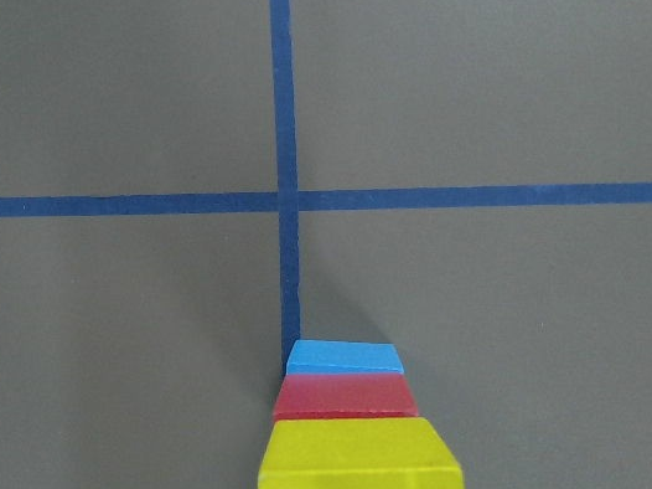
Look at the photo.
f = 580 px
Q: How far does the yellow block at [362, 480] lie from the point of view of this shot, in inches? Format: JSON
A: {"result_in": 5.6}
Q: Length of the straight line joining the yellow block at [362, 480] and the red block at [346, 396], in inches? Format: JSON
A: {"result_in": 3.0}
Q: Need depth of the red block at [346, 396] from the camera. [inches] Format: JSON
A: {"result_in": 8.6}
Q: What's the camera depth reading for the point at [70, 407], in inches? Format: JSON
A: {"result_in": 11.9}
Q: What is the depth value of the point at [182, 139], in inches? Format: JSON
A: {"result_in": 11.5}
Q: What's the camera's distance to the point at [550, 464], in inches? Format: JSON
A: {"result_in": 11.6}
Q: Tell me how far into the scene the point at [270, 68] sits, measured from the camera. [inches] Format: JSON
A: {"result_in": 11.4}
